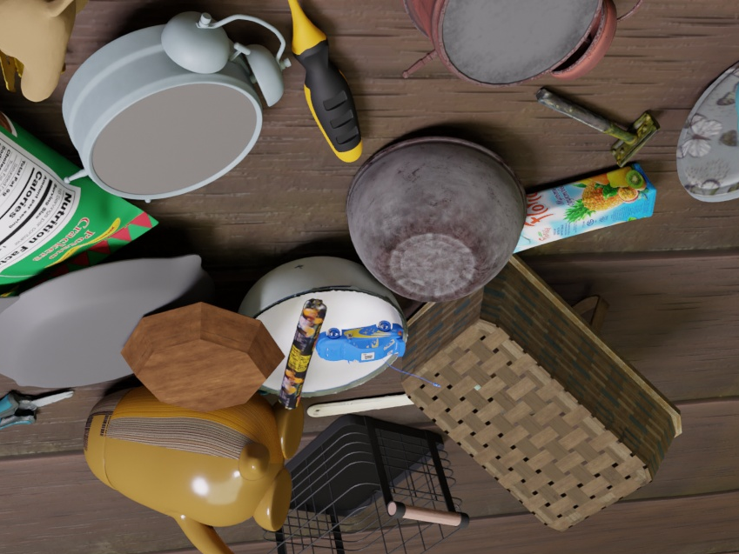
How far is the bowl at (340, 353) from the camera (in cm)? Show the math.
Edges: (282, 264), (369, 380)
Physical size ≈ 12.9 cm
Size in pixels = √((369 - 282)² + (380 - 264)²) = 145 px
Focal length ≈ 800 px
Depth = focal length × physical size / size in pixels = 800 × 12.9 / 145 = 71.2 cm
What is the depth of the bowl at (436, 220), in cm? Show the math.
Edges: (346, 216), (526, 216)
Physical size ≈ 14.1 cm
Size in pixels = 526 - 346 = 180 px
Depth = focal length × physical size / size in pixels = 800 × 14.1 / 180 = 62.7 cm
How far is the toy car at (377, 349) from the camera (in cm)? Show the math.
Edges: (314, 353), (436, 383)
Physical size ≈ 10.3 cm
Size in pixels = √((436 - 314)² + (383 - 353)²) = 126 px
Depth = focal length × physical size / size in pixels = 800 × 10.3 / 126 = 65.4 cm
